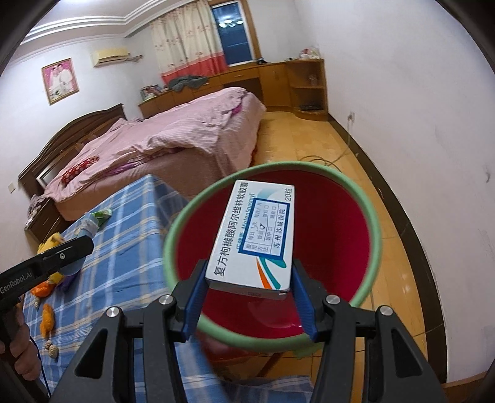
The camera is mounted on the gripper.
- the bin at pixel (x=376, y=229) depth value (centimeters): 17
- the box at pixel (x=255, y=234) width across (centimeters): 5
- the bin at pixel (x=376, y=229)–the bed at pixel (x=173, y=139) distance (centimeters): 82
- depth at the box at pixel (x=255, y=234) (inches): 5
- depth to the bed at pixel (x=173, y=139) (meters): 0.74
